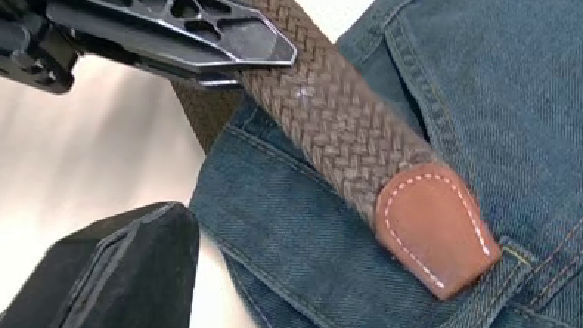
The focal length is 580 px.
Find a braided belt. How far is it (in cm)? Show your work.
Position in the image: (319, 101)
Endpoints: (285, 132), (355, 70)
Span in pixels = √((355 - 285)² + (132 - 70)²) = 94 px
Actual span ≈ 3.1 cm
Depth = focal length · actual span / span in pixels = 580 · 3.1 / 94 = 19.1 cm
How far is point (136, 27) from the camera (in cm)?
17.6
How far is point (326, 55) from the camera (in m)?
0.19
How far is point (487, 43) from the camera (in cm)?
26.0
